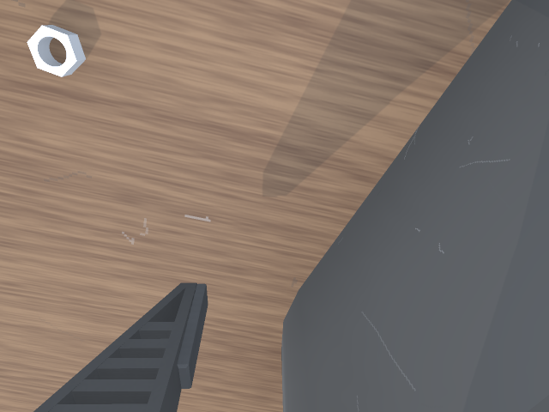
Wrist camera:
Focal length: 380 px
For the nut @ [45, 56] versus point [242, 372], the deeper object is point [242, 372].
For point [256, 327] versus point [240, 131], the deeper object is point [256, 327].
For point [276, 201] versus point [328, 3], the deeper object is point [276, 201].
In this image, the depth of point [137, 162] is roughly 4.1 in.
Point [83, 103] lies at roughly 3.8 in from the camera.
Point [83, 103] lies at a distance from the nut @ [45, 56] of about 0.5 in.
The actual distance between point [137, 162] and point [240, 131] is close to 1.2 in.
